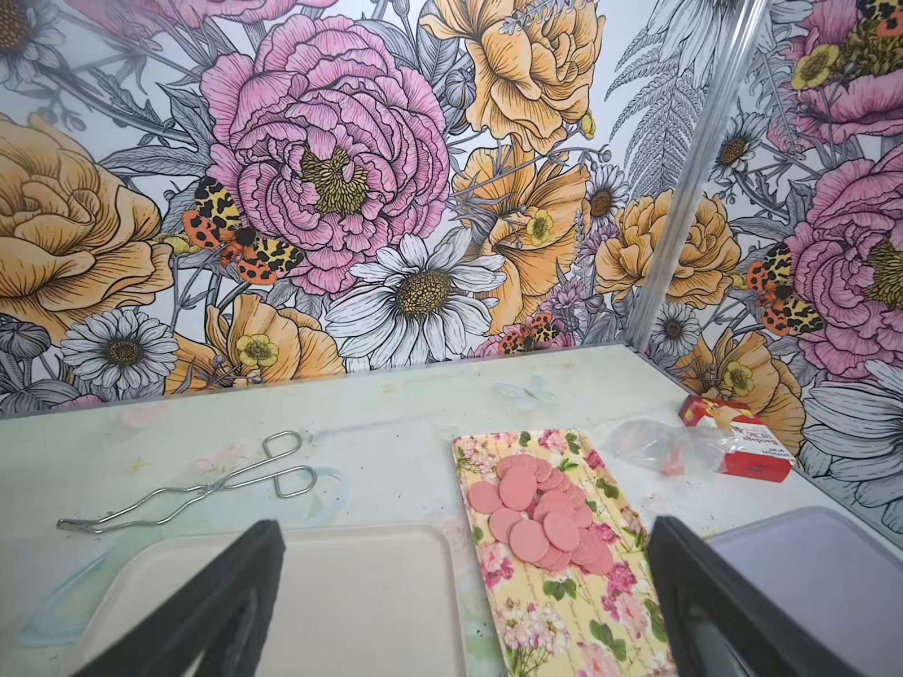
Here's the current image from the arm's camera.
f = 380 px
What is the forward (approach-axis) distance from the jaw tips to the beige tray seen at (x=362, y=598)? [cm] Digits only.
15.1

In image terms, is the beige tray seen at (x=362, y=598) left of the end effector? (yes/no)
Yes

